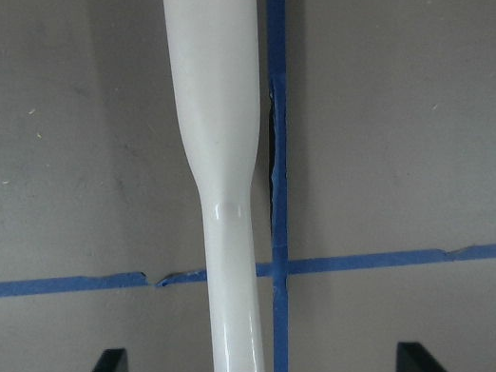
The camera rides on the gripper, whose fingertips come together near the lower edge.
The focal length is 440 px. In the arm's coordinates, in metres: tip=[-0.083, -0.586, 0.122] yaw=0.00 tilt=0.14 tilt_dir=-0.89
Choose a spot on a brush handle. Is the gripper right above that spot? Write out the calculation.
Brush handle: pixel (208, 0)
Where the gripper would land: (244, 302)
Offset right in the picture ≈ -0.012 m
Offset up in the picture ≈ 0.131 m
Picture right, in the arm's axes = (cos(yaw), sin(yaw)) = (cos(0.00), sin(0.00)) = (1.000, 0.000)
Picture up, in the arm's axes = (-sin(yaw), cos(yaw)) = (0.000, 1.000)
Move = offset right × picture right + offset up × picture up = -0.012 × (1.000, 0.000) + 0.131 × (0.000, 1.000) = (-0.012, 0.131) m
Goal = tip + move = (-0.083, -0.586) + (-0.012, 0.131) = (-0.095, -0.455) m
Distance to move = √((-0.012)² + 0.131²) = 0.132 m
Lined up (within 0.02 m)? 0.132 ≥ 0.02, so no
